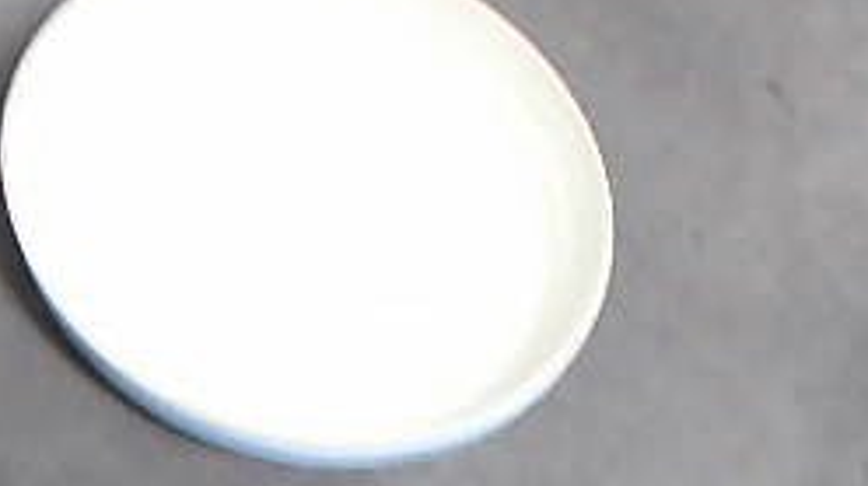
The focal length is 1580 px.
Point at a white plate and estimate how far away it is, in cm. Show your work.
Location: (313, 215)
Edge pixels: (8, 197), (607, 197)
Apparent size = 607 - 8 = 599 px
True size ≈ 20.0 cm
Depth = focal length · true size / apparent size = 1580 · 20.0 / 599 = 52.8 cm
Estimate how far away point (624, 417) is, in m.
0.542
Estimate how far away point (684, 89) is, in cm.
60.9
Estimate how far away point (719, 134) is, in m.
0.603
